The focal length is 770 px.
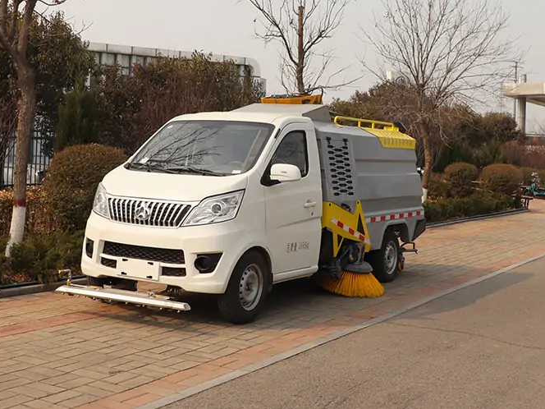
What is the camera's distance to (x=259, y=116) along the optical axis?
30.7 feet

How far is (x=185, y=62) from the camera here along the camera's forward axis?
2784 centimetres

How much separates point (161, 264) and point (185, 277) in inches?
11.0

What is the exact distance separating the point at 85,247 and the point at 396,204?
5522 mm

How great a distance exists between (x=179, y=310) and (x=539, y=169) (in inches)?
1745

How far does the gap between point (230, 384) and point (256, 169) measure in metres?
2.91

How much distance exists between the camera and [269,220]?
8462 millimetres

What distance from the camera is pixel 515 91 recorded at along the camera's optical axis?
8054cm

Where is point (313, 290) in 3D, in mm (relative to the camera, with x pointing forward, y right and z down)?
(10860, 569, 1207)

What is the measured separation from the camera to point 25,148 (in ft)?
35.3

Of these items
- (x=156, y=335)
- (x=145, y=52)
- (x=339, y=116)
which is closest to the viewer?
(x=156, y=335)

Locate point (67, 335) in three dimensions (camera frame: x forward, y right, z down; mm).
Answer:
(7440, -2014, 1290)

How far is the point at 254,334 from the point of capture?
315 inches

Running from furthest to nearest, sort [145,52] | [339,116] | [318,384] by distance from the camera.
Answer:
[145,52], [339,116], [318,384]

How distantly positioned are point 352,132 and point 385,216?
4.89ft

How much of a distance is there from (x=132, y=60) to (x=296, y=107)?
188ft

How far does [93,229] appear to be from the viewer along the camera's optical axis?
27.0ft

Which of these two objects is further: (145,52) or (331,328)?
(145,52)

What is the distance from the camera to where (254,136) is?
894cm

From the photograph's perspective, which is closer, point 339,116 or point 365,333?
point 365,333

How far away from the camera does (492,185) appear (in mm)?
30998

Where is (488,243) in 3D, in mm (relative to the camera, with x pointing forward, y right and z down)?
(18734, 5156, 932)

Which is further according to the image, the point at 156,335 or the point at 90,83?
the point at 90,83
